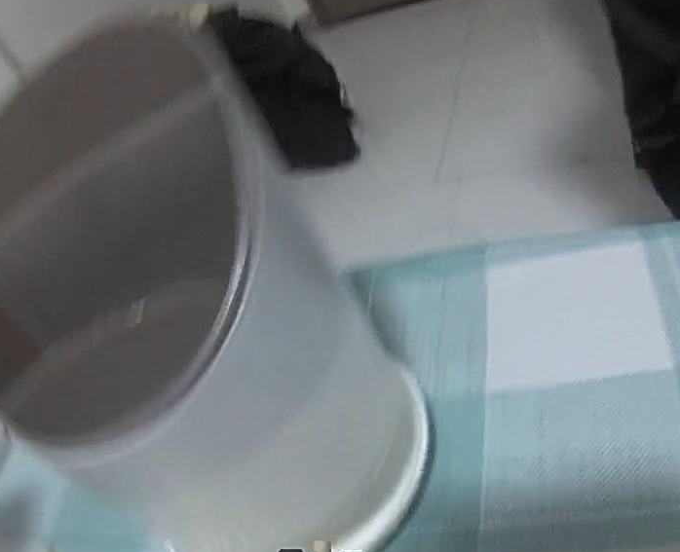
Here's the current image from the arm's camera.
Of pixel (298,52) and pixel (580,535), the lower depth value goes to pixel (580,535).
Pixel (587,32) sits 1492 millimetres from the camera.
Weighing pixel (678,447) against pixel (104,386) for camera distance, the nearer is pixel (104,386).
The scene depth at pixel (152,329) is 145 millimetres.
Measured in 3D, the distance from pixel (678,447) to pixel (368,164) is 1200 millimetres.
distance from pixel (298,52) to pixel (152,329) is roughly 1214 millimetres
